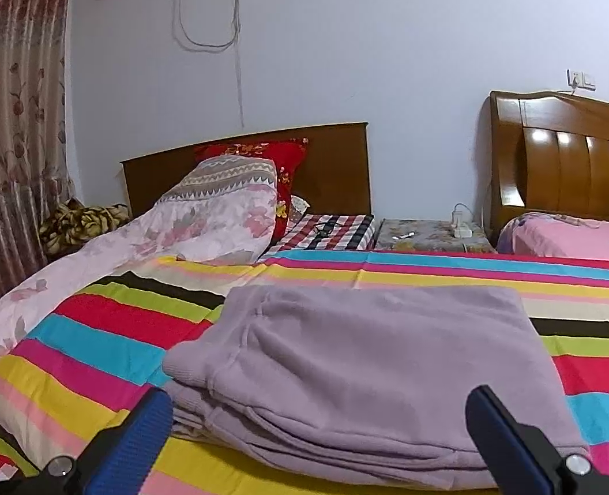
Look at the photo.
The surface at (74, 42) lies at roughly 1.89 m from the camera.
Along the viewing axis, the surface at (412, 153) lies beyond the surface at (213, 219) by 0.28 m.
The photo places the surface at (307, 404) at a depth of 0.22 m.
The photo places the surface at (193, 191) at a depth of 1.53 m.
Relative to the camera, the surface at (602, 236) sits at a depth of 0.99 m.
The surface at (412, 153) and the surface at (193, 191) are 1.03 m apart.
